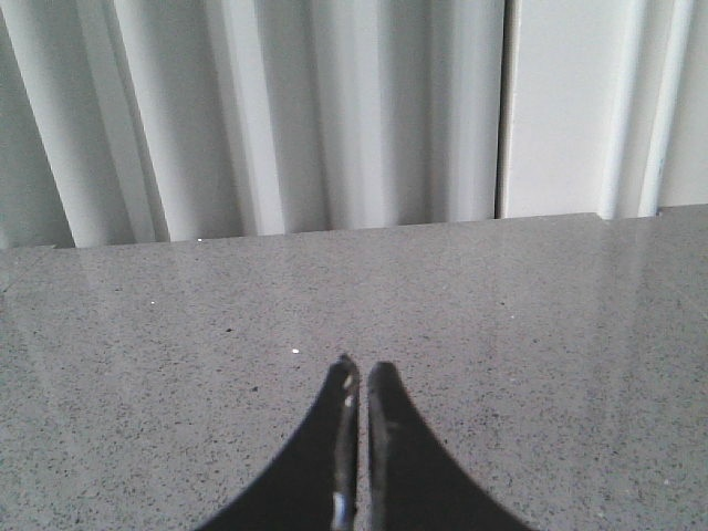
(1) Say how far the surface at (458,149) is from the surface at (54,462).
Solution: Roughly 51 cm in a straight line.
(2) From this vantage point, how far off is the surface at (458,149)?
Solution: I'd estimate 65 cm.
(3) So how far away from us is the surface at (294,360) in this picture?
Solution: 45 cm, roughly.
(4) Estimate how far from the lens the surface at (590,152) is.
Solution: Looks like 64 cm.
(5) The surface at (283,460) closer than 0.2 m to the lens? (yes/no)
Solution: Yes
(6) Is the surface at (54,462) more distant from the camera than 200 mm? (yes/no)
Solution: Yes
